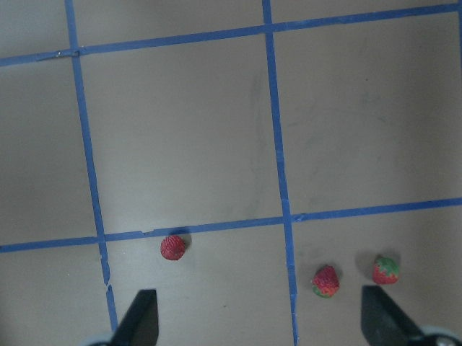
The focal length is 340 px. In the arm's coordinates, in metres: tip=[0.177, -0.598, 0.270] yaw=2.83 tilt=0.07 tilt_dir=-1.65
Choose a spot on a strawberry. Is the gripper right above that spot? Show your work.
Strawberry: pixel (385, 274)
Going straight down, the gripper lands at: (247, 210)
Gap right in the image ≈ 0.168 m
Gap up in the image ≈ -0.080 m
Image right, in the arm's axes = (cos(yaw), sin(yaw)) = (cos(2.83), sin(2.83)) = (-0.952, 0.307)
Image up, in the arm's axes = (-sin(yaw), cos(yaw)) = (-0.307, -0.952)
Move = gap right × image right + gap up × image up = 0.168 × (-0.952, 0.307) + (-0.080) × (-0.307, -0.952) = (-0.135, 0.128) m
Target = tip + move = (0.177, -0.598) + (-0.135, 0.128) = (0.042, -0.470) m
Length of the move = √((-0.135)² + 0.128²) = 0.186 m
Lined up (within 0.02 m)? 0.186 ≥ 0.02, so no
